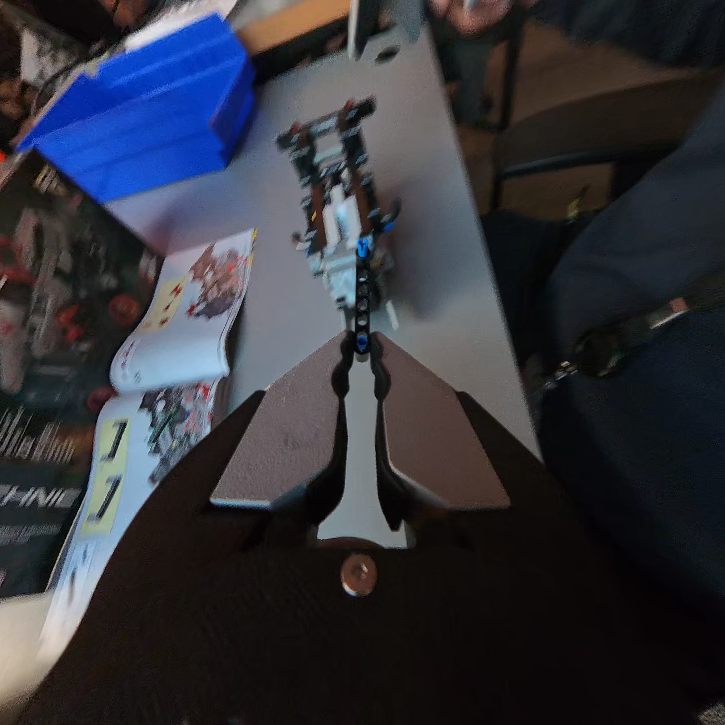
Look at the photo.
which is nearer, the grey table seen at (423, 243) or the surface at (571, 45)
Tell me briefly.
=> The closer one is the grey table seen at (423, 243).
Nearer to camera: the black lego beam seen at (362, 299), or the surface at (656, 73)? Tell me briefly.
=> the black lego beam seen at (362, 299)
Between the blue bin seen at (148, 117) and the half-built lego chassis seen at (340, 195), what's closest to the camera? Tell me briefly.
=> It looks like the half-built lego chassis is nearer.
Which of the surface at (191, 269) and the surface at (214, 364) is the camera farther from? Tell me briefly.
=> The surface at (191, 269) is further away.
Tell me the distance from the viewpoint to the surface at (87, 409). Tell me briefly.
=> The camera is 27.5cm from the surface at (87, 409).
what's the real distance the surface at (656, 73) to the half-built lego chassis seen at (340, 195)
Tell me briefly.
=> Looks like 180.4cm.
